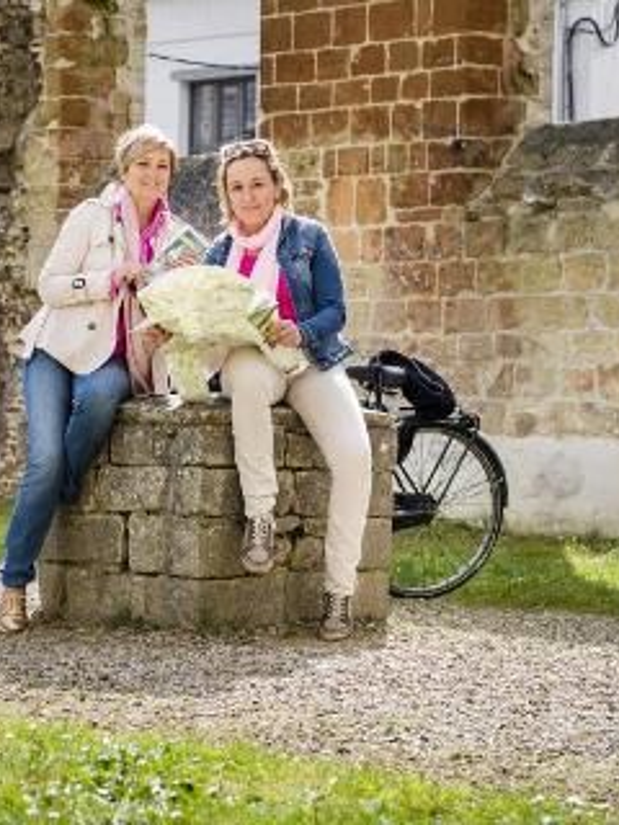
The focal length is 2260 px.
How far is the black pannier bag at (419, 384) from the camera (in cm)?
938.3
